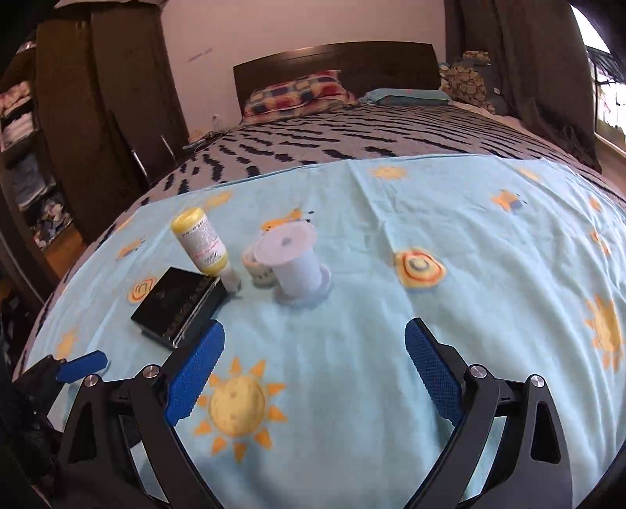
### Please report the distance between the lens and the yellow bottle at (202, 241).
approximately 175 mm

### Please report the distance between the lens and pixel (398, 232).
approximately 213 mm

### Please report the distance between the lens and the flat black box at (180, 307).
approximately 169 mm

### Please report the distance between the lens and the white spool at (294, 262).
approximately 155 mm

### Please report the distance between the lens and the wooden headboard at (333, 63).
approximately 1232 mm

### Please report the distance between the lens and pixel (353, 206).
approximately 269 mm

